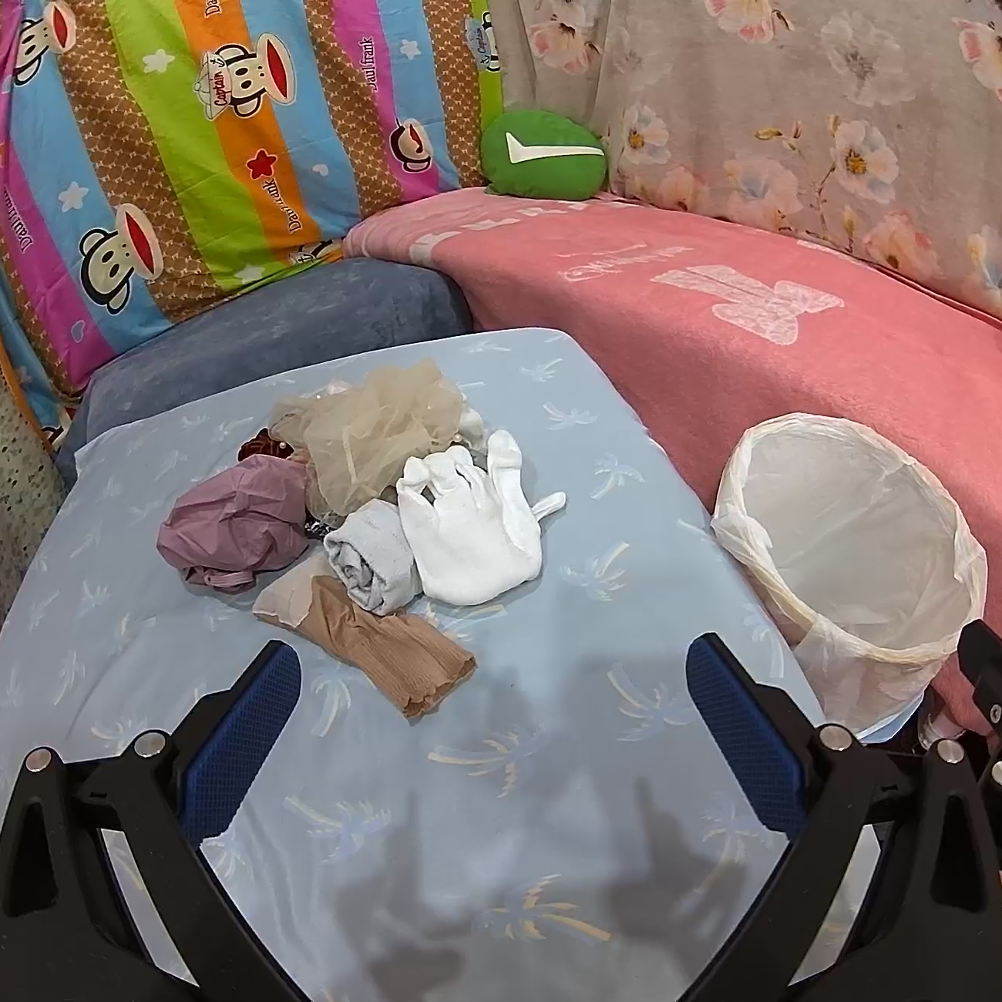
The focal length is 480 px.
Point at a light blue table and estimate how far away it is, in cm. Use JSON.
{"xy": [546, 779], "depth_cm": 19.9}
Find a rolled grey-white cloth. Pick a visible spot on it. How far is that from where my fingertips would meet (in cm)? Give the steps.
Where the fingertips would meet: pixel (493, 627), depth ≈ 13.1 cm
Rolled grey-white cloth: pixel (372, 563), depth ≈ 25.4 cm
Ahead = object depth - fingertip depth = 25.4 - 13.1 = 12.3 cm
Right of the fingertips ≈ -6.7 cm
Down from the fingertips ≈ -0.2 cm
Straight-line distance = √(ahead² + right² + down²) = √(12.3² + (-6.7)² + (-0.2)²) = 14.0 cm
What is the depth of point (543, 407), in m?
0.423
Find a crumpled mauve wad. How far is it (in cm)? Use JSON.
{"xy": [237, 529], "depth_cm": 26.3}
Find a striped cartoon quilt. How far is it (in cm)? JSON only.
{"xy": [175, 155], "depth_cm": 57.2}
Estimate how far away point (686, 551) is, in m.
0.289
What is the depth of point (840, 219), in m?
0.664
